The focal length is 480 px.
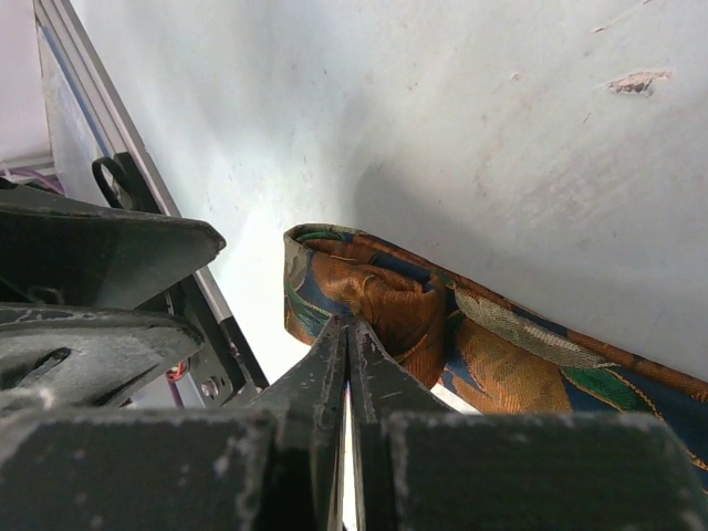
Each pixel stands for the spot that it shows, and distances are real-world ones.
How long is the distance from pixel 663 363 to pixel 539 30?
80mm

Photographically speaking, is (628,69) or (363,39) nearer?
(628,69)

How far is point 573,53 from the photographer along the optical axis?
0.102 m

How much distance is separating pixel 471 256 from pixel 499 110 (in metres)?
0.042

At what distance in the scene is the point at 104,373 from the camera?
142mm

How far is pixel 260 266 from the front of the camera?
247mm

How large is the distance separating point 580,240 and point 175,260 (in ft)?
0.450

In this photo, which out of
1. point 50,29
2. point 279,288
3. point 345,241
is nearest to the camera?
point 345,241

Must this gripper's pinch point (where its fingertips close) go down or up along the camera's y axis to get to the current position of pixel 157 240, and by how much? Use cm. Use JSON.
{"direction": "up", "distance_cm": 2.7}

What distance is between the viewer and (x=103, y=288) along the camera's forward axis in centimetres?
18.3

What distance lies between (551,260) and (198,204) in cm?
22.2

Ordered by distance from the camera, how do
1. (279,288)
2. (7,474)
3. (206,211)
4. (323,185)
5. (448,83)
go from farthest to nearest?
(206,211)
(279,288)
(323,185)
(448,83)
(7,474)

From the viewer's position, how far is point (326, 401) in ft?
0.275

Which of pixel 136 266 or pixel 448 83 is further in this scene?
pixel 136 266

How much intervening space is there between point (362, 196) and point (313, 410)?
10.3 cm

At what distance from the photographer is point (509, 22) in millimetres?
111

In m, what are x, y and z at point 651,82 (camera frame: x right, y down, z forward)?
(0.058, -0.036, 0.093)

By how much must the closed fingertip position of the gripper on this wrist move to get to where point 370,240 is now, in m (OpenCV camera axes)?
(0.008, -0.027, 0.015)

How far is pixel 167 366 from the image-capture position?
146mm

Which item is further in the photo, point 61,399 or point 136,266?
point 136,266

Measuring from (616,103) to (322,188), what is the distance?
0.361 ft

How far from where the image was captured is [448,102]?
0.130m

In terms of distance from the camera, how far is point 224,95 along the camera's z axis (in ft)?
0.728

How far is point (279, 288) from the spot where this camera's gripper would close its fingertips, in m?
0.097

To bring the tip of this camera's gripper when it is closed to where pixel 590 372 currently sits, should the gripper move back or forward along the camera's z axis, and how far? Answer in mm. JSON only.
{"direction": "back", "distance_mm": 40}

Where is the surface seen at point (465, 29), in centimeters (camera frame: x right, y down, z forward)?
(2.8, -6.0, 12.0)

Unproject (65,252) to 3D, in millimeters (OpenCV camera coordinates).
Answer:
(-106, -5, 172)
